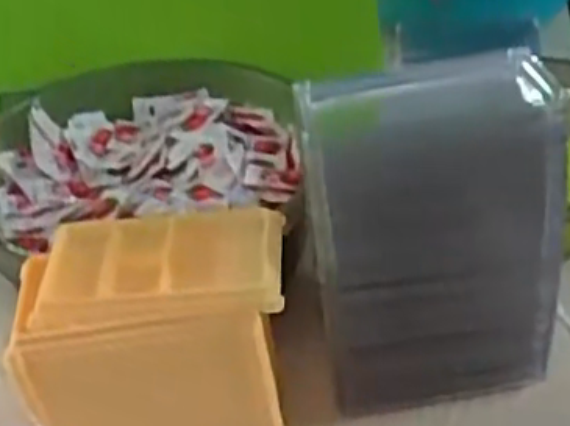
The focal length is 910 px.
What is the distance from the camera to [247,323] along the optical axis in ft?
1.649

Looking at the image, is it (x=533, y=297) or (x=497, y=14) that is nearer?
(x=533, y=297)

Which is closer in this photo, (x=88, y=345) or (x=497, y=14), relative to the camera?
(x=88, y=345)

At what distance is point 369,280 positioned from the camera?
0.520 m

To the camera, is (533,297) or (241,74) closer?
(533,297)

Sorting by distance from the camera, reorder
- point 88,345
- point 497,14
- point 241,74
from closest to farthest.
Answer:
point 88,345, point 241,74, point 497,14

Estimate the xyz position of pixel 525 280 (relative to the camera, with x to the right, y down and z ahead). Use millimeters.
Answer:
(142, 40, 531)

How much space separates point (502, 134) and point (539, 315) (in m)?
0.119

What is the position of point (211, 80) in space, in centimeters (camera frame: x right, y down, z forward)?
(-6.5, -11.9, 81.3)

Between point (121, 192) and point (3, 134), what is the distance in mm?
124

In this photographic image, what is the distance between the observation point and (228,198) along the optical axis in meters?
0.686

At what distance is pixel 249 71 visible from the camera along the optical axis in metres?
0.791

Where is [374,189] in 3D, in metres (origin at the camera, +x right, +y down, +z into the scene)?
(0.049, -0.013, 0.500)

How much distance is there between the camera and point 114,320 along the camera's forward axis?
1.631 ft

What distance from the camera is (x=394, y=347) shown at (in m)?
0.551

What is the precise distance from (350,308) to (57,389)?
17.2cm

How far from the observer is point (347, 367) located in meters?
0.557

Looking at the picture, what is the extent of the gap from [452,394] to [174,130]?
0.350 m

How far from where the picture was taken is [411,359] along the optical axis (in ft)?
1.826

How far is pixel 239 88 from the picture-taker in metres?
0.807

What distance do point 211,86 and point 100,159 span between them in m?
0.121

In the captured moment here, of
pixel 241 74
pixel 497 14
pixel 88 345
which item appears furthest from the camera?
pixel 497 14

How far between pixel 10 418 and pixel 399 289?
0.777ft
